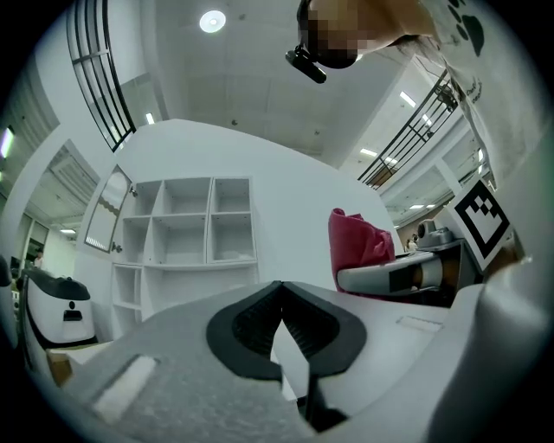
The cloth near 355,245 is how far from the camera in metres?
0.12 metres
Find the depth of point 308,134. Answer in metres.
4.43 metres
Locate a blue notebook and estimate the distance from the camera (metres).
not found
